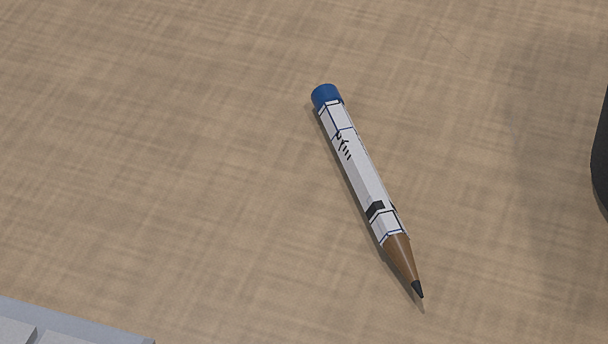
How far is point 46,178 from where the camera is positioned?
379 mm

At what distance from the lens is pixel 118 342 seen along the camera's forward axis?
319mm

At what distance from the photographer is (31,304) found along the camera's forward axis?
32.9 centimetres

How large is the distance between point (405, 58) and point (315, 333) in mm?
120

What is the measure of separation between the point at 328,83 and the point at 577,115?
0.08 meters

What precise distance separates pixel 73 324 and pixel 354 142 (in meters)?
0.11

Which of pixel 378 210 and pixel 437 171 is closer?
pixel 378 210

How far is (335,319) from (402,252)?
0.03m

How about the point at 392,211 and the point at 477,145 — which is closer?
the point at 392,211

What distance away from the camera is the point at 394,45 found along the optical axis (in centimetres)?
42.6

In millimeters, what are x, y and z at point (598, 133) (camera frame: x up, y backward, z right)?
(11, -370, 87)

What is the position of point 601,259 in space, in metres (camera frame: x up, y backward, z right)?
(-0.025, -0.359, 0.086)

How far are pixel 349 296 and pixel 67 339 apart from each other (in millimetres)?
80

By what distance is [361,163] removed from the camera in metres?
0.37

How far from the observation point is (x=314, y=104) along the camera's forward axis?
0.40m

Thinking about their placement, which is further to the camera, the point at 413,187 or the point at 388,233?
the point at 413,187

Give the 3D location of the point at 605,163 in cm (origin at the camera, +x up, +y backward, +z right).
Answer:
(0.3, -36.3, 8.8)

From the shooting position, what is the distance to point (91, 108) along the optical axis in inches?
15.82

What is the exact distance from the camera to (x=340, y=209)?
37.2 centimetres

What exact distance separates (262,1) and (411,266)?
135 millimetres

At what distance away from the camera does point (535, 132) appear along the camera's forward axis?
1.300ft
